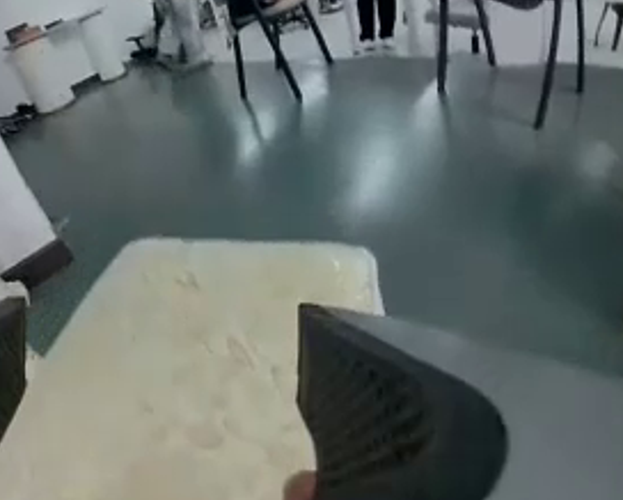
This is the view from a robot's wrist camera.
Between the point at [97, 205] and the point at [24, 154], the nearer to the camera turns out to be the point at [97, 205].
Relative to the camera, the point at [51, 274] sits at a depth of 87 cm.
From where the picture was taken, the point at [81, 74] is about 259 cm away.
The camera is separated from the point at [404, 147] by 114 cm.
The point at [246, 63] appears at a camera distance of 214 cm.
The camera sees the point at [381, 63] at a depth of 171 cm.
